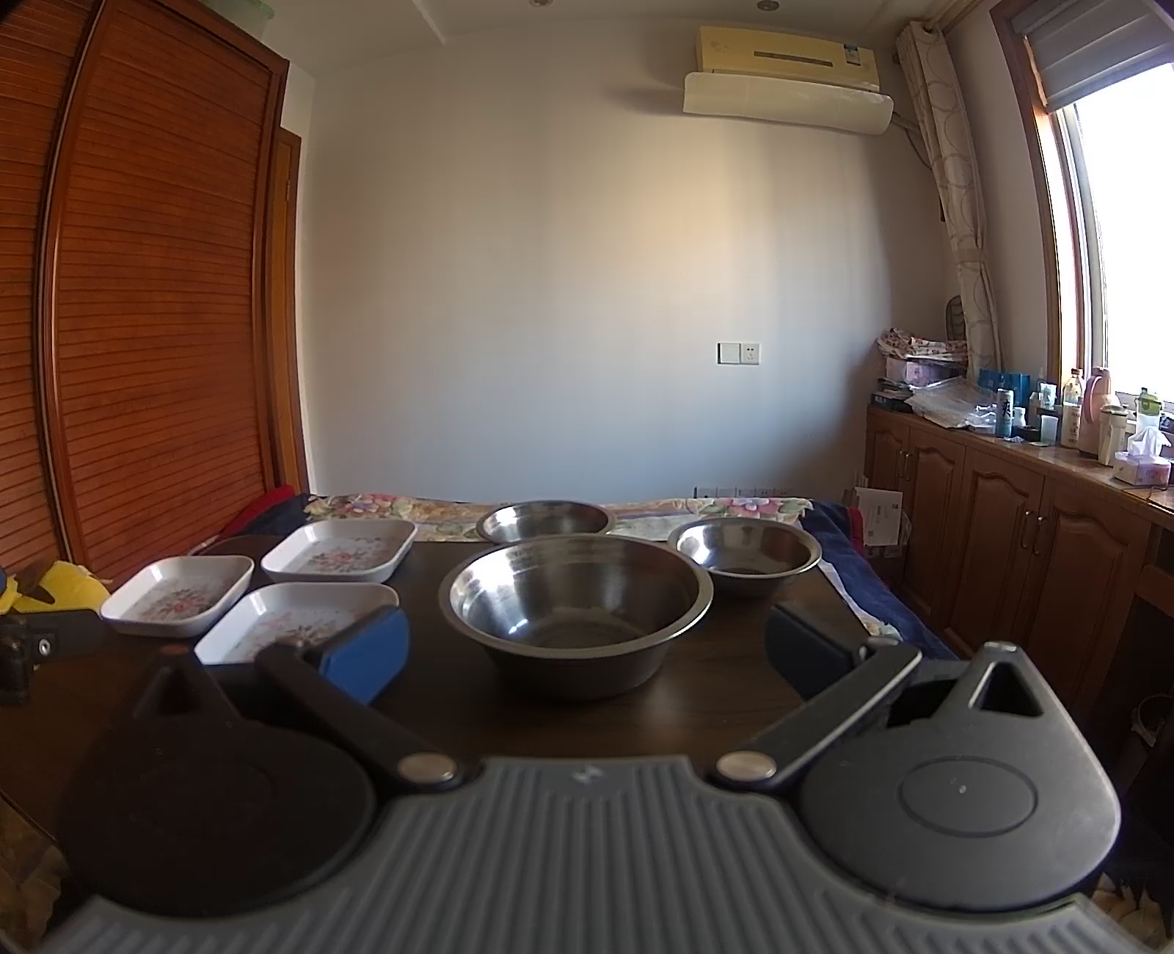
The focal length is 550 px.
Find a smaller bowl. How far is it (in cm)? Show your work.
Pixel: (536, 518)
Edge pixels: (477, 526), (610, 513)
Apparent size = sqrt((610 - 477)^2 + (526 - 513)^2) = 134 px
Real size: about 12.7 cm
Distance from the camera = focal length * real size / apparent size = 550 * 12.7 / 134 = 52.1 cm
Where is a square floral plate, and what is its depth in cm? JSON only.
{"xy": [173, 597], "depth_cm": 40.5}
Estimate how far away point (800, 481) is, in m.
2.210
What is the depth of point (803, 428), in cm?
215.9
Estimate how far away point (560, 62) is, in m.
1.844
